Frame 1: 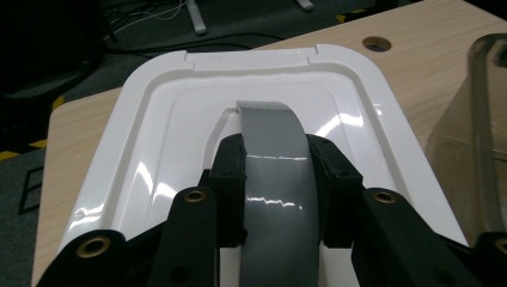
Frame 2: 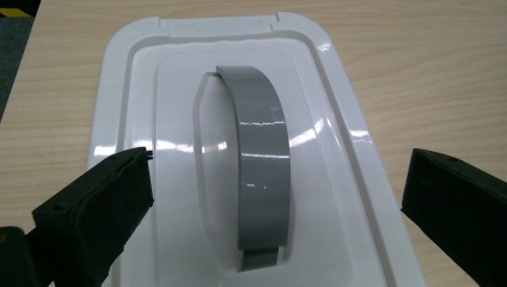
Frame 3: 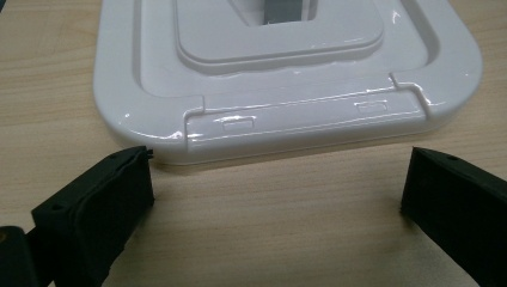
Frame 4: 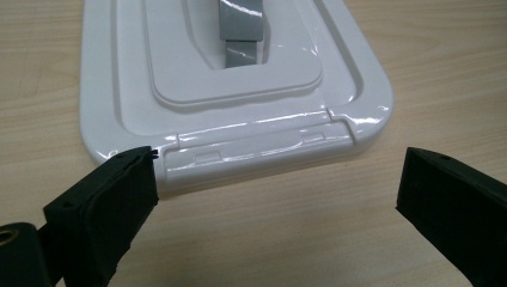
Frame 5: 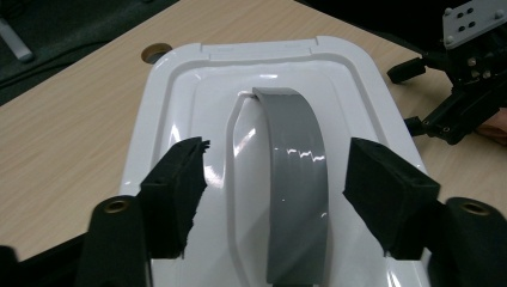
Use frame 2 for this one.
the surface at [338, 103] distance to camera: 0.6ft
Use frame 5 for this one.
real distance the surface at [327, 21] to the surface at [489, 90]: 0.9ft
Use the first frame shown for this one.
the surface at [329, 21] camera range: 5.6ft
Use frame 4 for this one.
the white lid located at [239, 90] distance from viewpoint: 0.5ft
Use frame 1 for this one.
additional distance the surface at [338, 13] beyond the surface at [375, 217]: 5.6ft
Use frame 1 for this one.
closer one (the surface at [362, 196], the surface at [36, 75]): the surface at [362, 196]
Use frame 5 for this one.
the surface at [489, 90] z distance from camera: 0.8ft
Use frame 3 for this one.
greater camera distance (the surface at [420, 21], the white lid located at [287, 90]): the surface at [420, 21]
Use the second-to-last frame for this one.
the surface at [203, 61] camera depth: 0.5ft
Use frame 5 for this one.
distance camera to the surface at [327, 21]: 1.4ft
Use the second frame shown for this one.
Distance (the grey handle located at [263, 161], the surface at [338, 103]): 0.3ft
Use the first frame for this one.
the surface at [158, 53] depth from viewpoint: 5.2ft
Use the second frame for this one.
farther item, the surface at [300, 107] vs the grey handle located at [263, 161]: the surface at [300, 107]
